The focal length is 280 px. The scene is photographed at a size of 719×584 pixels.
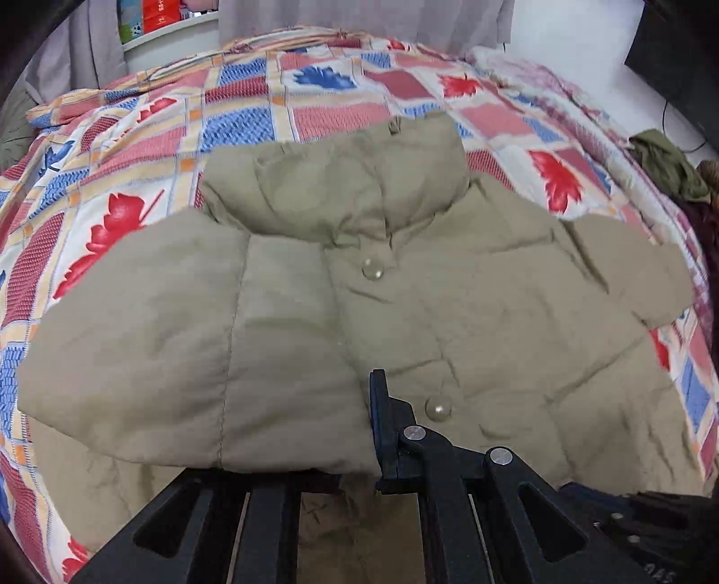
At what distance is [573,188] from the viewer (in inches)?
11.79

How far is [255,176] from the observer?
0.17m

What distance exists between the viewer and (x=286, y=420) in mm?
71

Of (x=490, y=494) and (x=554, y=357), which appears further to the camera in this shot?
(x=554, y=357)

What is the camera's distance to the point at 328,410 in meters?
0.08

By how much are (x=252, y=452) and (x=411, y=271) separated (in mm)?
158

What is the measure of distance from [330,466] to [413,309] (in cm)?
12.6

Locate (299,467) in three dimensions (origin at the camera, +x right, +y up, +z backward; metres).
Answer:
(-0.017, -0.042, -0.064)

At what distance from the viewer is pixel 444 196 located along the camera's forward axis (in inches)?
8.11

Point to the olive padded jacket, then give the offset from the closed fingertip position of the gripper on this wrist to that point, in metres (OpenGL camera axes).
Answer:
[472, 292], offset (0.078, 0.045, -0.056)

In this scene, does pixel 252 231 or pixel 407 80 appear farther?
pixel 407 80

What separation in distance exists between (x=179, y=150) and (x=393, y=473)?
1.191 ft

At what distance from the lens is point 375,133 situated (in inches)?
9.10

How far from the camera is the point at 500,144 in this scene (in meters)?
0.34

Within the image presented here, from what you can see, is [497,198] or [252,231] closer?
[252,231]

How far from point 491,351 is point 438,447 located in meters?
0.11

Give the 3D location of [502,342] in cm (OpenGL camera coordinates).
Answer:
(9.4, -2.4, -16.9)

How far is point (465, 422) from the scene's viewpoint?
141 millimetres
